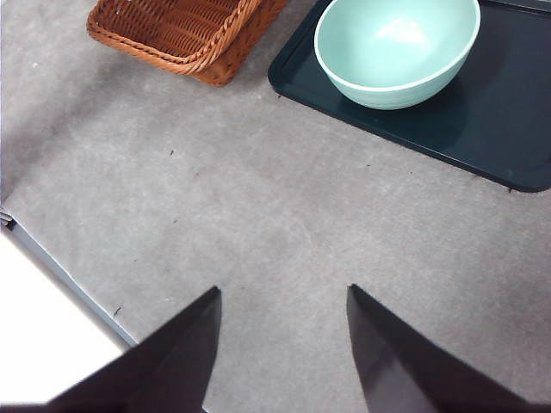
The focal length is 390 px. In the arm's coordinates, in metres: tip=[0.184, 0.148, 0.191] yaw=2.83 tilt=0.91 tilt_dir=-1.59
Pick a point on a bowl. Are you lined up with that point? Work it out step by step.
Bowl: at (396, 52)
Spot straight below the gripper: (368, 358)
Error right in the picture ≈ 0.053 m
Error up in the picture ≈ 0.251 m
Picture right, in the arm's axes = (cos(yaw), sin(yaw)) = (cos(2.83), sin(2.83)) = (-0.952, 0.307)
Picture up, in the arm's axes = (-sin(yaw), cos(yaw)) = (-0.307, -0.952)
Move = error right × picture right + error up × picture up = 0.053 × (-0.952, 0.307) + 0.251 × (-0.307, -0.952) = (-0.128, -0.223) m
Goal = tip + move = (0.184, 0.148) + (-0.128, -0.223) = (0.056, -0.075) m
Distance to move = √((-0.128)² + (-0.223)²) = 0.257 m
Lined up (within 0.02 m)? 0.257 ≥ 0.02, so no
